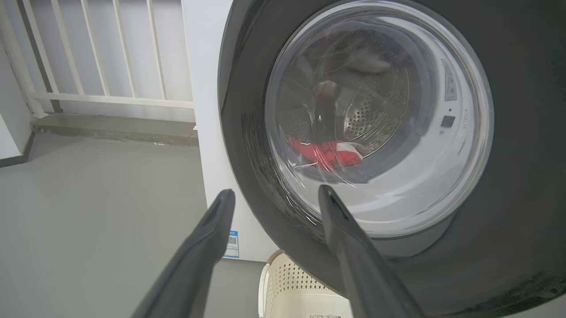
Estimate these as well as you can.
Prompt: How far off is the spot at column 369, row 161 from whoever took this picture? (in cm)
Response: 47.0 cm

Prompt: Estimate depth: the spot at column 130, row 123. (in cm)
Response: 112.3 cm

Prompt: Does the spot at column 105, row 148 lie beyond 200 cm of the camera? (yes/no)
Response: no

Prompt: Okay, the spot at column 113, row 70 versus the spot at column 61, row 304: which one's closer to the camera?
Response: the spot at column 61, row 304

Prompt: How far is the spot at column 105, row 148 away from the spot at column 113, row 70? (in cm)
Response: 36.9 cm

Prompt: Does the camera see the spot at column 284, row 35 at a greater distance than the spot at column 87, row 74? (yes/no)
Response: no

